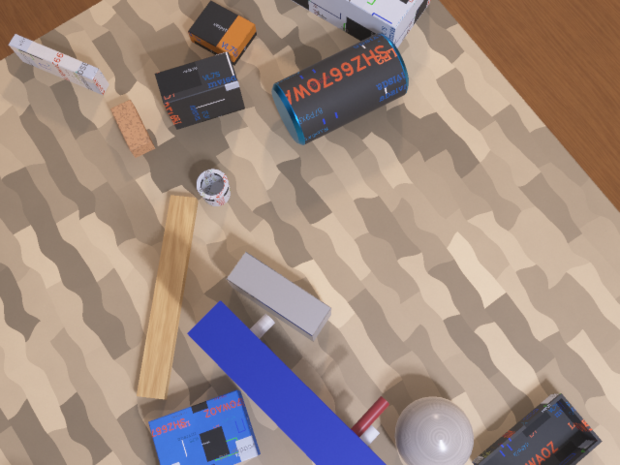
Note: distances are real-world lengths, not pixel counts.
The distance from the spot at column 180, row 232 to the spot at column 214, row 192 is 5.4 cm.
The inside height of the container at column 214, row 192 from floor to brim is 2.4 cm.
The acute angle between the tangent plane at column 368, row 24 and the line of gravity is 0 degrees.
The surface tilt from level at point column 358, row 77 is 20 degrees.
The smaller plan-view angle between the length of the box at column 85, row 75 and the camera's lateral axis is 24 degrees.
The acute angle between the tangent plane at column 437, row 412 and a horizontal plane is 39 degrees.
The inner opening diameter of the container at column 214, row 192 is 2.3 cm.
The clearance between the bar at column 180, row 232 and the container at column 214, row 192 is 0.5 cm.
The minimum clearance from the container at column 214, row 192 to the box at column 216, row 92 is 6.3 cm.
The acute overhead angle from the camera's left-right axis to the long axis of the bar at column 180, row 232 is 84 degrees.
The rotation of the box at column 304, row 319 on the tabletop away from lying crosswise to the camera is 34 degrees.
